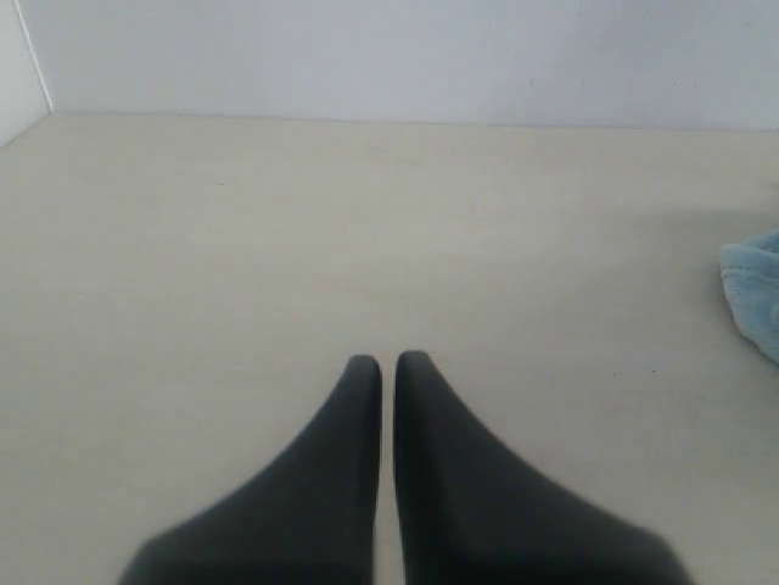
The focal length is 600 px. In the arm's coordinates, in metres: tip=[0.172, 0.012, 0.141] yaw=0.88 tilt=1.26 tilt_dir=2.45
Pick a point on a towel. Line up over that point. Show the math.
Towel: pixel (755, 293)
Going straight down, the gripper lands: below the picture
Error right in the picture ≈ 0.238 m
Error up in the picture ≈ 0.224 m
Picture right, in the arm's axes = (cos(yaw), sin(yaw)) = (cos(0.88), sin(0.88)) = (0.637, 0.771)
Picture up, in the arm's axes = (-sin(yaw), cos(yaw)) = (-0.771, 0.637)
Move = error right × picture right + error up × picture up = 0.238 × (0.637, 0.771) + 0.224 × (-0.771, 0.637) = (-0.021, 0.326) m
New position = tip + move = (0.172, 0.012) + (-0.021, 0.326) = (0.151, 0.338) m
Distance to move = √((-0.021)² + 0.326²) = 0.327 m
Lined up already (within 0.02 m)? 0.327 ≥ 0.02, so no
